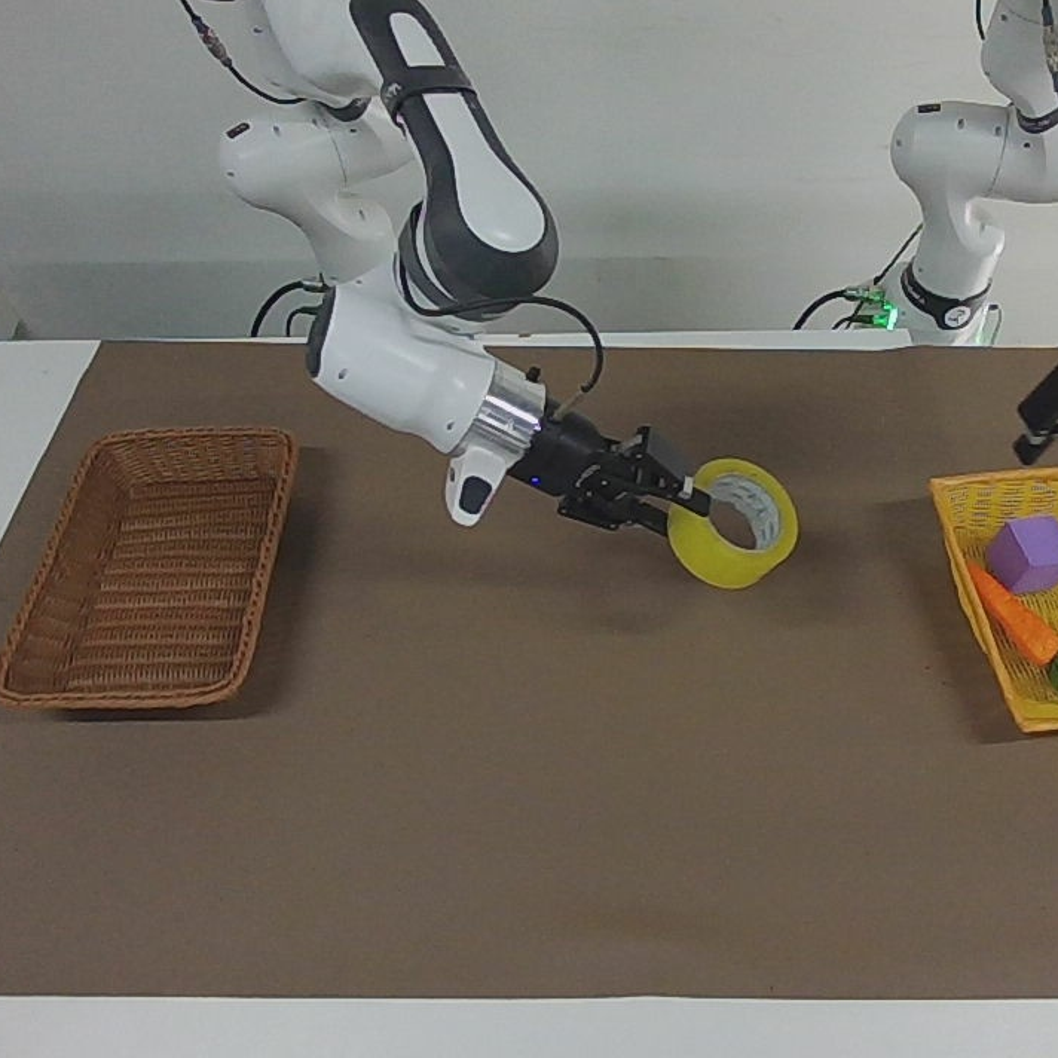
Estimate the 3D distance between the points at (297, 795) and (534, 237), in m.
0.58
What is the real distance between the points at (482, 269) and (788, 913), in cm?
61.2
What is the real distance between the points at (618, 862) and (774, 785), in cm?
16.9
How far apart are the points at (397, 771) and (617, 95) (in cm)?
123.4
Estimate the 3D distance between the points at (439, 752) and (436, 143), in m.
0.56
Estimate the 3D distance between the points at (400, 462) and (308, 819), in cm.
43.6
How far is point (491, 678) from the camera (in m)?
0.96
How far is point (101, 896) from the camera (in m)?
0.82
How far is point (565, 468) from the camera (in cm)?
74.4
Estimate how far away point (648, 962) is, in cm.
79.5
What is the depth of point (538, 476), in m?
0.75
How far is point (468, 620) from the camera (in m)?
0.99
